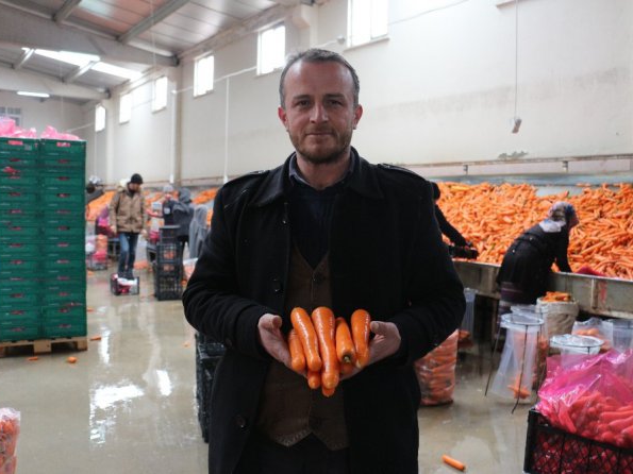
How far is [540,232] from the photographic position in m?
5.26

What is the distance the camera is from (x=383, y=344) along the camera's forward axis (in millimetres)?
1313

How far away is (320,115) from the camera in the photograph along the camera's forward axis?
4.56 ft

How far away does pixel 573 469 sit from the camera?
9.00 ft

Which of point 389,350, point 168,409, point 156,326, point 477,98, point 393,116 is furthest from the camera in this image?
point 393,116

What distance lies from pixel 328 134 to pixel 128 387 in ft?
13.8

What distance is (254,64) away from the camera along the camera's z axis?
14.2m

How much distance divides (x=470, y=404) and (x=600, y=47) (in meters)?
5.73

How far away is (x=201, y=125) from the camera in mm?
16970

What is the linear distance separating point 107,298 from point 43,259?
3619 mm

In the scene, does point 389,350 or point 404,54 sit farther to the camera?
point 404,54

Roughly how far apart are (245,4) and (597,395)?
12.8m

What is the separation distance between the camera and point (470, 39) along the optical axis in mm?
9121

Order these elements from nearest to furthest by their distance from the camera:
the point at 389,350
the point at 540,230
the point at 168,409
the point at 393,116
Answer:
the point at 389,350
the point at 168,409
the point at 540,230
the point at 393,116

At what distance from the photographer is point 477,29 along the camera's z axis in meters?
9.01

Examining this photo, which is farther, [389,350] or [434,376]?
[434,376]

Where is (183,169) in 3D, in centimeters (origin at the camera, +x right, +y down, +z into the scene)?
(-451, -229, 1831)

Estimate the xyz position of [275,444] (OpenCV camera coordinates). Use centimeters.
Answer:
(-11, 57, 146)

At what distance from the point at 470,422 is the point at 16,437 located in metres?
3.09

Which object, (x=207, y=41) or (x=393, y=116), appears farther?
(x=207, y=41)

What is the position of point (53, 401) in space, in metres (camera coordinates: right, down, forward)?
(-2.19, 1.37, 4.52)

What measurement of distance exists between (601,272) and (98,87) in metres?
23.1

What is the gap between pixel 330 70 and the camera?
142cm
